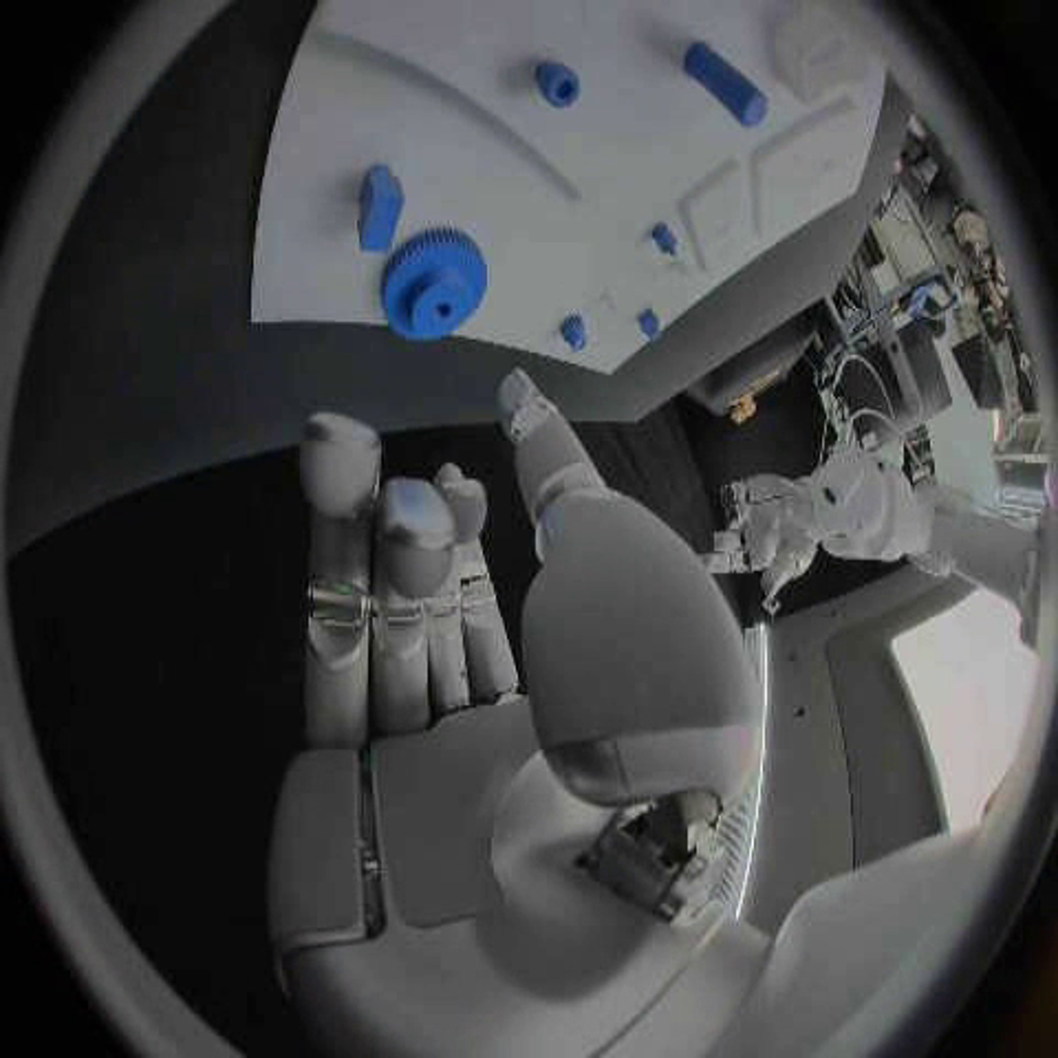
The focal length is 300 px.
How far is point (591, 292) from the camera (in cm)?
20.8
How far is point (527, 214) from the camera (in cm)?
12.7
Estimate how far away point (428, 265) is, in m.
0.121
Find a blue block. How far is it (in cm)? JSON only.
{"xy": [375, 236], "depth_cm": 8.2}
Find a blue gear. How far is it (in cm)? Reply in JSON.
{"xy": [439, 276], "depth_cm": 12.5}
